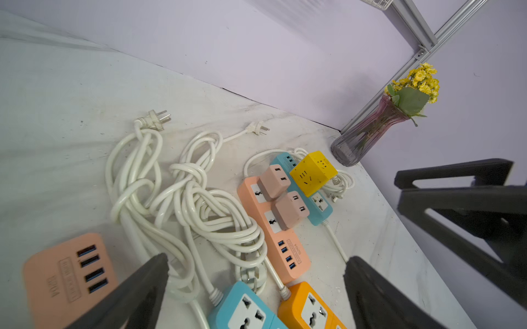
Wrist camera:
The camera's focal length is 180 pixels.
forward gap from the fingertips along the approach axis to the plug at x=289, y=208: 17 cm
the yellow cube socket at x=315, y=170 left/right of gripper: Right
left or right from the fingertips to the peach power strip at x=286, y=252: Right
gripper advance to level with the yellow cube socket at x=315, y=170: 25 cm
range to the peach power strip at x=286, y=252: 27 cm
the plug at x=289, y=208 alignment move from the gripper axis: Right by 5 cm, down by 10 cm
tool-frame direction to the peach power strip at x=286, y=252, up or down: Down
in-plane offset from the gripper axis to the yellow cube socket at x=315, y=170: Right by 11 cm, down by 9 cm
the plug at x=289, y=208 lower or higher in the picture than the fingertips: Higher
